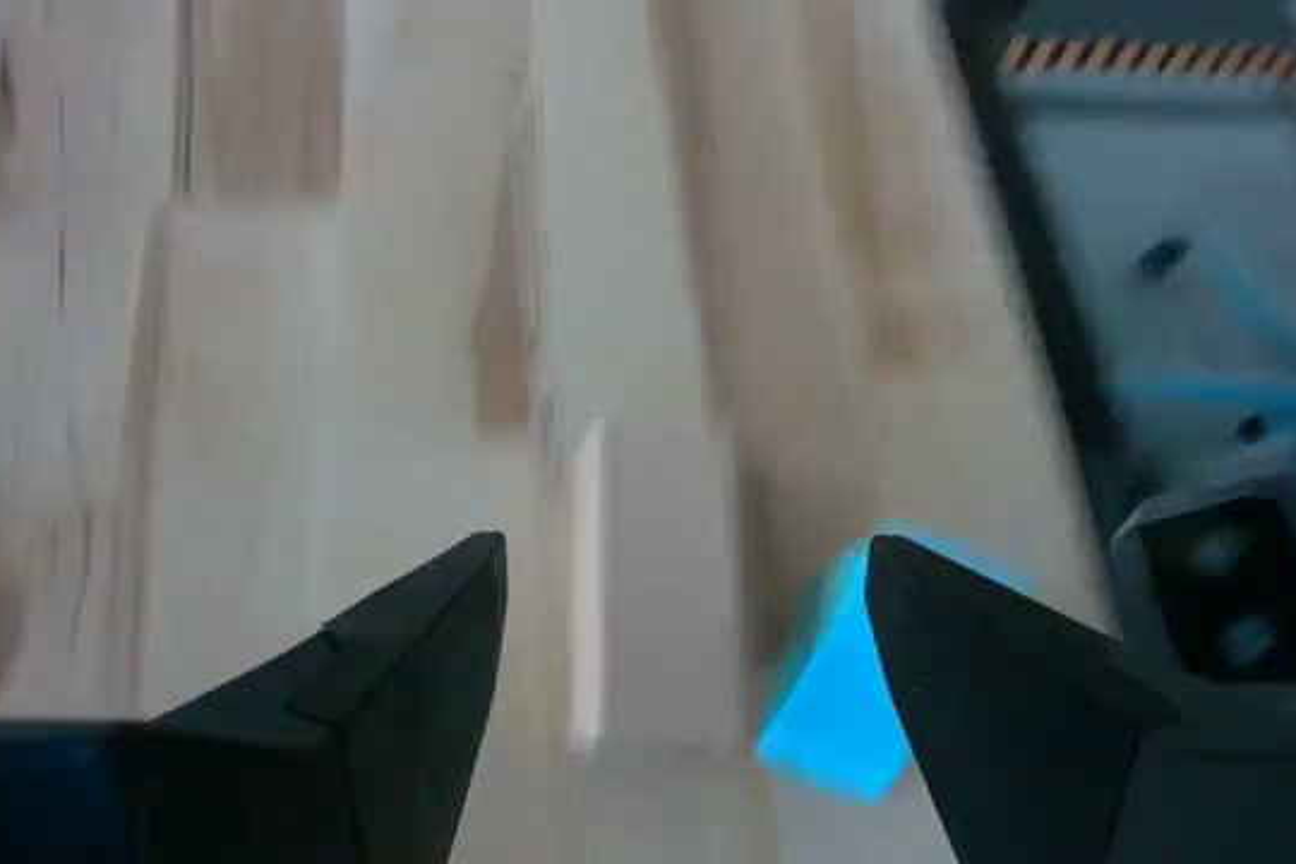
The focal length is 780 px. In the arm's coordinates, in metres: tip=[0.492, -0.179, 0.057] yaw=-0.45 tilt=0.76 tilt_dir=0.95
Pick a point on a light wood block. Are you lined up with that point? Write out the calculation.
Light wood block: at (649, 577)
Spot straight below the gripper: (655, 618)
Error right in the picture ≈ -0.001 m
Error up in the picture ≈ 0.007 m
Picture right, in the arm's axes = (cos(yaw), sin(yaw)) = (cos(-0.45), sin(-0.45)) = (0.900, -0.435)
Picture up, in the arm's axes = (-sin(yaw), cos(yaw)) = (0.435, 0.900)
Move = error right * picture right + error up * picture up = -0.001 * (0.900, -0.435) + 0.007 * (0.435, 0.900) = (0.002, 0.007) m
Goal = tip + move = (0.492, -0.179) + (0.002, 0.007) = (0.494, -0.172) m
Distance to move = sqrt(0.002^2 + 0.007^2) = 0.007 m
Lined up (within 0.02 m)? 0.007 < 0.02, so yes
